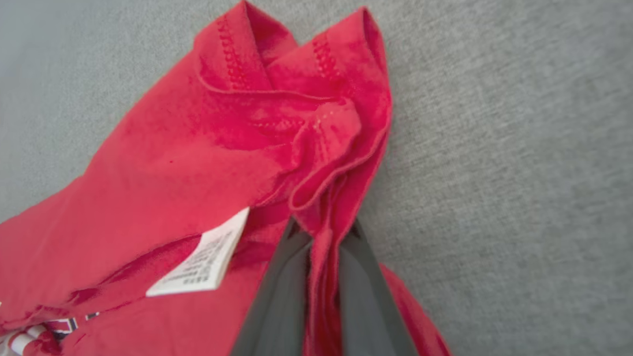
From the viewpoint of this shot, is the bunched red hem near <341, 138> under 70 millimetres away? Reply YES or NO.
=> NO.
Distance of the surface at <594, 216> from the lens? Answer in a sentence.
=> The distance between the lens and the surface at <594, 216> is 75 millimetres.
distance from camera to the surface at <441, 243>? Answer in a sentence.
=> From the lens, the surface at <441, 243> is about 91 millimetres away.
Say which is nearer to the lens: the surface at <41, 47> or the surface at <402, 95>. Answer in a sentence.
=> Of the surface at <41, 47> and the surface at <402, 95>, the camera is closer to the surface at <402, 95>.
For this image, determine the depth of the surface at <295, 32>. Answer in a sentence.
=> From where the picture was taken, the surface at <295, 32> is about 116 millimetres away.
